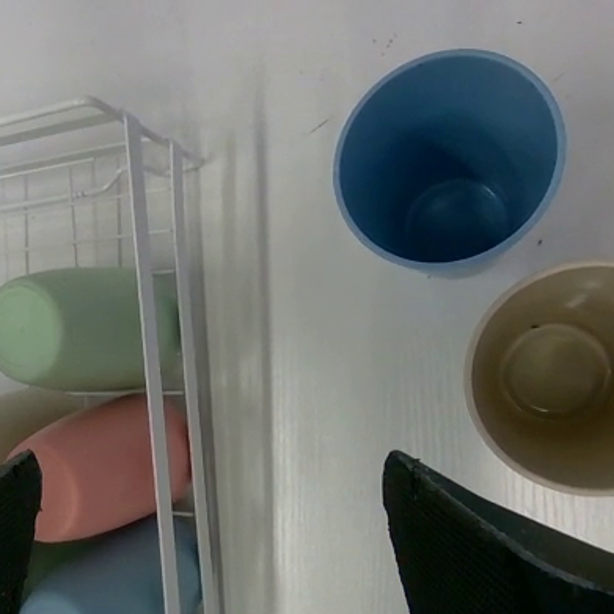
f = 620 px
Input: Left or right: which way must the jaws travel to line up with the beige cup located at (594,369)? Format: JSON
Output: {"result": "right"}
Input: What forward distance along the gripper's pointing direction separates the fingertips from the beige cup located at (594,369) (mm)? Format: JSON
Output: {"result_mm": 136}
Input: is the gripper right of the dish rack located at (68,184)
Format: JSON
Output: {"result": true}
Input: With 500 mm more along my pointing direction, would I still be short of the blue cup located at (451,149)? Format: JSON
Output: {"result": false}
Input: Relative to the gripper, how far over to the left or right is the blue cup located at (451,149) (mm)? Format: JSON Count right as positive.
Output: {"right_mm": 127}
